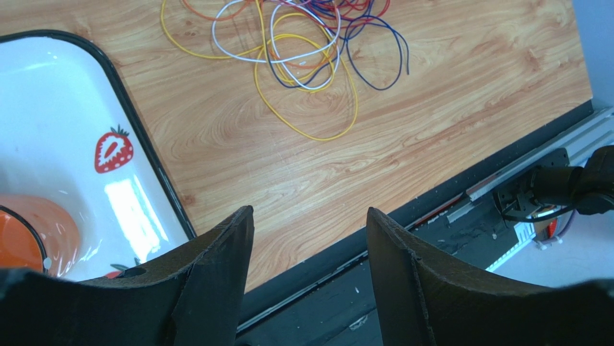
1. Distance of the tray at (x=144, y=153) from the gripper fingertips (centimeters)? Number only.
21.0
